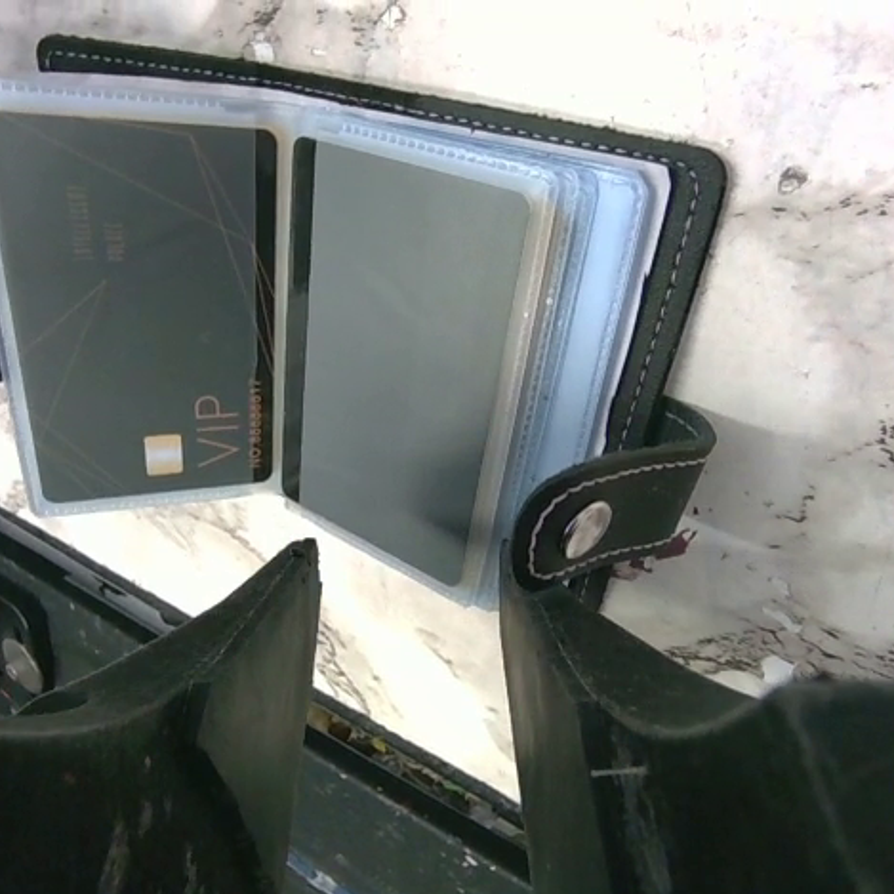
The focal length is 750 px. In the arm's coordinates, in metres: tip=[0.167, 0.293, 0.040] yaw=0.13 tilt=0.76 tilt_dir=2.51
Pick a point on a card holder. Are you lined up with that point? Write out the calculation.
Card holder: pixel (649, 243)
Going straight down, the gripper lands at: (454, 528)
Gap right in the picture ≈ 0.036 m
Gap up in the picture ≈ 0.060 m
Picture right, in the arm's axes = (cos(yaw), sin(yaw)) = (cos(0.13), sin(0.13)) = (0.992, 0.130)
Picture up, in the arm's axes = (-sin(yaw), cos(yaw)) = (-0.130, 0.992)
Move = gap right · picture right + gap up · picture up = 0.036 · (0.992, 0.130) + 0.060 · (-0.130, 0.992) = (0.028, 0.064) m
Goal = tip + move = (0.167, 0.293) + (0.028, 0.064) = (0.195, 0.357) m
Length of the move = √(0.028² + 0.064²) = 0.070 m
Lined up (within 0.02 m)? 0.070 ≥ 0.02, so no
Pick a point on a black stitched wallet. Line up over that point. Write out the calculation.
Black stitched wallet: pixel (427, 199)
Going straight down, the gripper lands at: (454, 528)
Gap right in the picture ≈ -0.002 m
Gap up in the picture ≈ 0.067 m
Picture right, in the arm's axes = (cos(yaw), sin(yaw)) = (cos(0.13), sin(0.13)) = (0.992, 0.130)
Picture up, in the arm's axes = (-sin(yaw), cos(yaw)) = (-0.130, 0.992)
Move = gap right · picture right + gap up · picture up = -0.002 · (0.992, 0.130) + 0.067 · (-0.130, 0.992) = (-0.011, 0.066) m
Goal = tip + move = (0.167, 0.293) + (-0.011, 0.066) = (0.156, 0.359) m
Length of the move = √((-0.011)² + 0.066²) = 0.067 m
Lined up before the move (within 0.02 m)? 0.067 ≥ 0.02, so no
